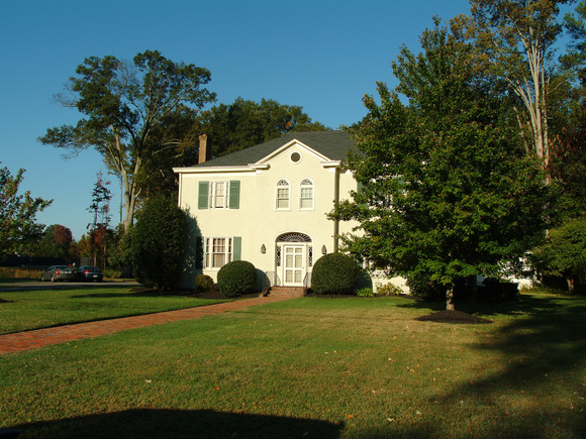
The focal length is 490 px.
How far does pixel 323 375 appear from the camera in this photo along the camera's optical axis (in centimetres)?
697

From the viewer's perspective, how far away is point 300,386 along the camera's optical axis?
6.41 m

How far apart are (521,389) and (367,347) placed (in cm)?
325

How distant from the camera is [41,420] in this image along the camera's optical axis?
502 centimetres

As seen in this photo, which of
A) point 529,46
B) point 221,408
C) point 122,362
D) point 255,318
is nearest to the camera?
point 221,408

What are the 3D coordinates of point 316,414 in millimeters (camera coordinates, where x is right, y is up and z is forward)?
(259, -2116, 5294)

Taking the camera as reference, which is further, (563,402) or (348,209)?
(348,209)

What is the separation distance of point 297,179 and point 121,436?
19.7 m

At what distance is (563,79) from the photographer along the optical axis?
94.5ft

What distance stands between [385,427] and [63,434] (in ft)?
10.2

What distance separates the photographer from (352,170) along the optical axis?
48.1 ft

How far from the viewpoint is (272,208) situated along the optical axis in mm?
24111

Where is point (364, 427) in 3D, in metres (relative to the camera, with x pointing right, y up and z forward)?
(0.72, -2.09, 4.90)

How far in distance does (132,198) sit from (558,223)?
29.2 meters

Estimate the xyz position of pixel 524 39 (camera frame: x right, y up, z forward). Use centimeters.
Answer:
(1415, 1097, 2958)

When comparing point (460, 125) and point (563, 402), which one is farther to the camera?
point (460, 125)

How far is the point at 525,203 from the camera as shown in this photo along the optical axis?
508 inches

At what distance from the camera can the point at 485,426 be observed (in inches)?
196

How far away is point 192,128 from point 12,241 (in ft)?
78.9

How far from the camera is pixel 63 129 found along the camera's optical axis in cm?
3389

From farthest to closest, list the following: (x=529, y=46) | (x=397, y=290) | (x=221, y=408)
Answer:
1. (x=529, y=46)
2. (x=397, y=290)
3. (x=221, y=408)

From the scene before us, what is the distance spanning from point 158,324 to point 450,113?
376 inches

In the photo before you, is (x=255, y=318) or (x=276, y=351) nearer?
(x=276, y=351)
